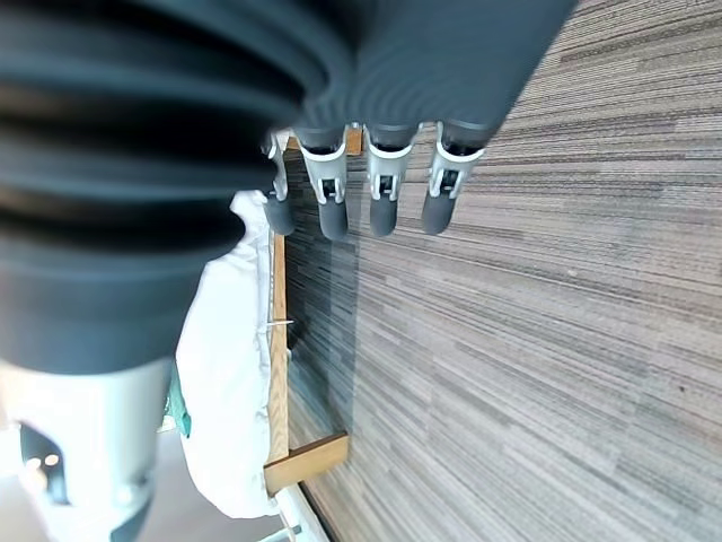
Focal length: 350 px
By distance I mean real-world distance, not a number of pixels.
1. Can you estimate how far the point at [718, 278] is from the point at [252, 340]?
98.5 cm
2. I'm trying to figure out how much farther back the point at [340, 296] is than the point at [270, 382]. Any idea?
28.6 cm
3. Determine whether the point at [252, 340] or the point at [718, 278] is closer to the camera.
the point at [718, 278]
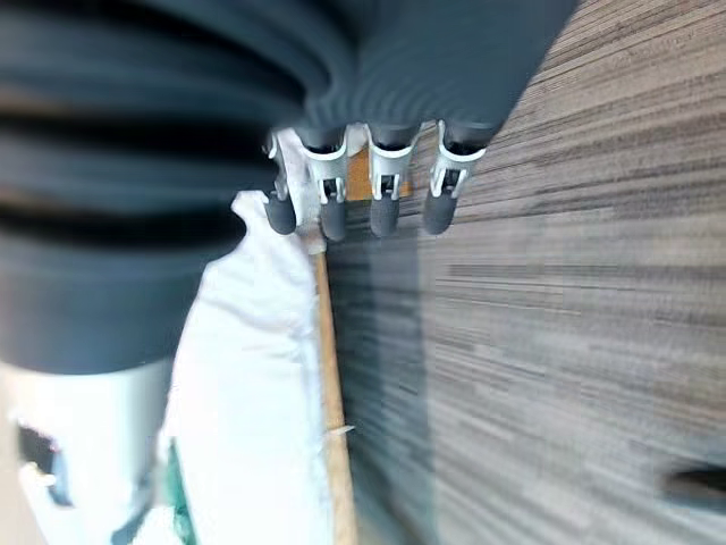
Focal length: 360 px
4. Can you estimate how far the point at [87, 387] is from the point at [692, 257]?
69.0 cm
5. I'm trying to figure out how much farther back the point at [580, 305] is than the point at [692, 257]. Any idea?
13.8 cm
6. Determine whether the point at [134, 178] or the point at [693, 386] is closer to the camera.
the point at [134, 178]
